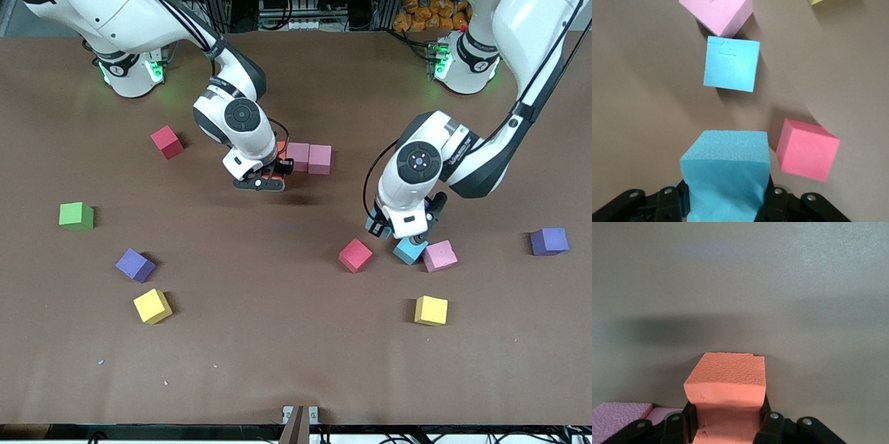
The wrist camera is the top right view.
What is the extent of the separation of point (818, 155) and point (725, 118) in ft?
0.473

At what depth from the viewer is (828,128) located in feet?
0.896

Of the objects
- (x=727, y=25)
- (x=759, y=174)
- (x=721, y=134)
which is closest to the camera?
(x=759, y=174)

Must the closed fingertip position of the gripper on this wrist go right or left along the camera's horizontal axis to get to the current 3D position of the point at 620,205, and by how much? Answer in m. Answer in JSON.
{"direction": "left", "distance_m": 0.056}

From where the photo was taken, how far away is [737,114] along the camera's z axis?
0.928 ft

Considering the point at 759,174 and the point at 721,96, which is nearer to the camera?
the point at 759,174

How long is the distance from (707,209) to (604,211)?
63 millimetres

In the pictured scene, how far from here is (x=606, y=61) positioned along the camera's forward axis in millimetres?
288

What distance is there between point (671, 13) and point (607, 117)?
20.5cm

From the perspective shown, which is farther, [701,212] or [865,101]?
[865,101]

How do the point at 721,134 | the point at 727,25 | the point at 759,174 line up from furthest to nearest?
the point at 727,25, the point at 721,134, the point at 759,174

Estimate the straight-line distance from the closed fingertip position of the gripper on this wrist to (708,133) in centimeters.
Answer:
4.7

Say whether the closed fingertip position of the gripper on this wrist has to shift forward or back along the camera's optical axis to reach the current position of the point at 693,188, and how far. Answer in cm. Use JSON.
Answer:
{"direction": "back", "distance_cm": 3.6}

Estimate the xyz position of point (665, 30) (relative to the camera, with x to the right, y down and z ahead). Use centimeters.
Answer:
(-11.6, -12.6, 27.1)

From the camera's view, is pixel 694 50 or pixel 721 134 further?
pixel 694 50

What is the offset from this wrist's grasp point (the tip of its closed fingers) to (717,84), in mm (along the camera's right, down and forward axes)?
(-20, -96, 54)

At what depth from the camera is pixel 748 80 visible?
21.4 cm

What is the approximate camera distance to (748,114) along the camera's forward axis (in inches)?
11.07

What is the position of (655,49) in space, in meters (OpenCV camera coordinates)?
(-0.134, -0.099, 0.277)

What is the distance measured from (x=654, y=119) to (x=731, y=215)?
22.5cm

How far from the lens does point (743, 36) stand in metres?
0.261

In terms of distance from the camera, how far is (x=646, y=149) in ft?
1.014

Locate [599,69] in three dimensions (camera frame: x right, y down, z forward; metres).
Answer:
(-0.234, -0.071, 0.292)

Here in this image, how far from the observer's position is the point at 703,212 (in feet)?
0.435

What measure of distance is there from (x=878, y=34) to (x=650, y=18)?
1.074 feet

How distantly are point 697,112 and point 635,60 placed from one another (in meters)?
0.127

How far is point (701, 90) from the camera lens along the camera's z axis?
0.282 m
